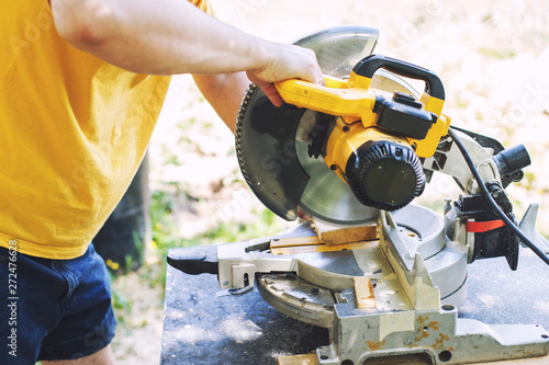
The range from the camera to the circular saw blade at [288, 151] is 51.6 in.
The estimated width of the yellow handle grip at [327, 97] is 1.9 in.
Width-wise, the circular saw blade at [288, 151] comes in at 11.9 in.
The camera sees the saw handle at [402, 71] at a depth of 46.1 in.
